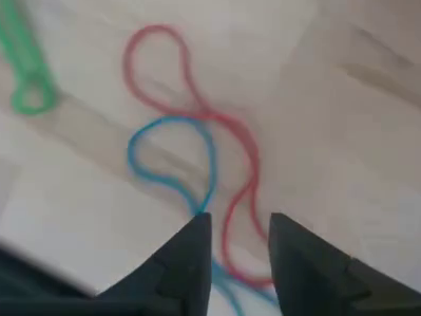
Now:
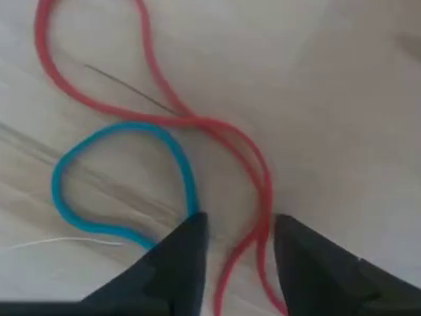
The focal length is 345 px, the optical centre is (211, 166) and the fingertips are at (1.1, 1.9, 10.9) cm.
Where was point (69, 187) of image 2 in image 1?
[138, 153]
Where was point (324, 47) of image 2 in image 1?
[295, 72]
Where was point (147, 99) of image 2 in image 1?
[185, 101]
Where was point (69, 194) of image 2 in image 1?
[137, 158]
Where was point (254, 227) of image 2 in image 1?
[248, 183]
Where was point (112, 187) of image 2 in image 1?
[163, 154]
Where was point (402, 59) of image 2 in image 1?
[348, 79]
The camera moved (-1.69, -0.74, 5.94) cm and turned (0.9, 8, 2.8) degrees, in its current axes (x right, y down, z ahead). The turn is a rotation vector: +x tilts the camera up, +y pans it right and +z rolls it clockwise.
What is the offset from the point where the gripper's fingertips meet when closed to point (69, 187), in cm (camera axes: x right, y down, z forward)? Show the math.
In image 1: (138, 153)
Lens distortion: small
With the camera's turn undone = (138, 153) rotated by (-0.9, -8, -2.8) degrees = (85, 163)
Disparity in y = 163 - 187 = -24 px
Pixels from centre = 163 - 166 = -3 px
Depth = (focal length * move down - pixels from centre * move ahead) / disparity = (345 * (-0.74) - (-3) * 5.94) / (-24) = (-255.3 - (-17.82)) / (-24) = -237.48 / (-24) = 9.9 cm
Right of the camera = (x - centre x) * depth / focal length = (69 - 211) * 9.9 / 345 = -4.1 cm
Down from the camera = (y - centre y) * depth / focal length = (187 - 166) * 9.9 / 345 = 0.6 cm
Offset = (right, down, depth) - fingertips = (-4.1, 0.6, 9.9) - (1.1, 1.9, 10.9) = (-5.2, -1.3, -1.0) cm
Between the fingers? no
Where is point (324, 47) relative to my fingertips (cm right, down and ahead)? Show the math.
In image 1: (295, 72)
Lens distortion: small
With the camera's turn undone = (295, 72) rotated by (-0.9, -8, -2.8) degrees = (241, 77)
Disparity in x = 241 - 324 = -83 px
Pixels from centre = 241 - 211 = 30 px
Depth = (focal length * move right - pixels from centre * move ahead) / disparity = (345 * (-1.69) - 30 * 5.94) / (-83) = (-583.05 - 178.2) / (-83) = -761.25 / (-83) = 9.2 cm
Right of the camera = (x - centre x) * depth / focal length = (324 - 211) * 9.2 / 345 = 3.0 cm
Down from the camera = (y - centre y) * depth / focal length = (47 - 166) * 9.2 / 345 = -3.2 cm
Offset = (right, down, depth) - fingertips = (3.0, -3.2, 9.2) - (1.1, 1.9, 10.9) = (1.9, -5.1, -1.7) cm
Between the fingers? no
